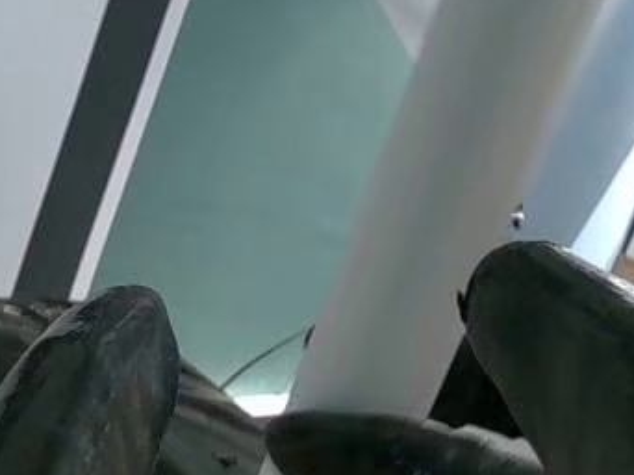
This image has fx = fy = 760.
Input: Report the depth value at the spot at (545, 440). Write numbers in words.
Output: nine centimetres
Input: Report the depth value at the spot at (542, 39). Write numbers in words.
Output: thirteen centimetres
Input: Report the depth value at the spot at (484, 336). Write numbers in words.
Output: ten centimetres
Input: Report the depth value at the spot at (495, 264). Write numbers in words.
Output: ten centimetres
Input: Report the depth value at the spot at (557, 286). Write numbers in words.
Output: nine centimetres
